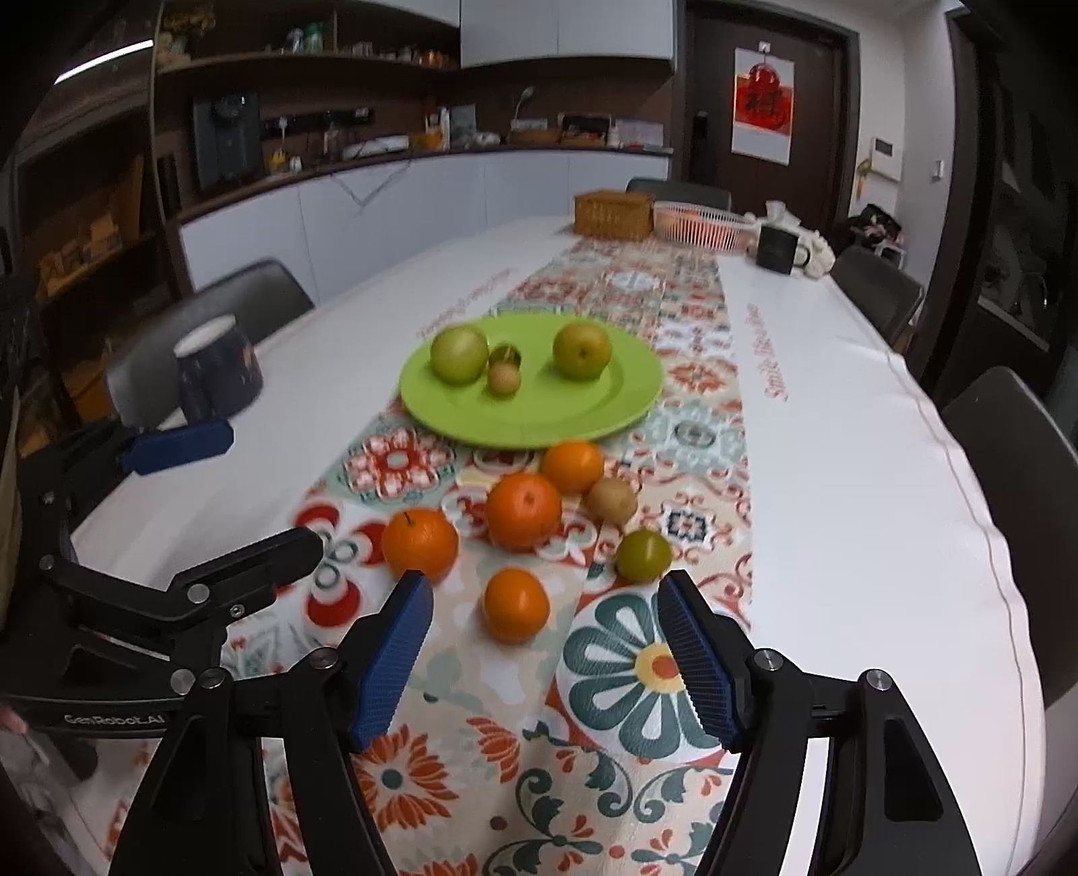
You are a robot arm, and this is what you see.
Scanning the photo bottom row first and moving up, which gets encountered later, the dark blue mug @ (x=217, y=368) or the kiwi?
The dark blue mug.
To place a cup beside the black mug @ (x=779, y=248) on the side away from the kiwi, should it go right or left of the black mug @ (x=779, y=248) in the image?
Right.
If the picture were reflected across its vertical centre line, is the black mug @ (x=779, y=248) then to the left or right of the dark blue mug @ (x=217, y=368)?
Left.
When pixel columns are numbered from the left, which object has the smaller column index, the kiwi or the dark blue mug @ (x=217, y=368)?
The dark blue mug.
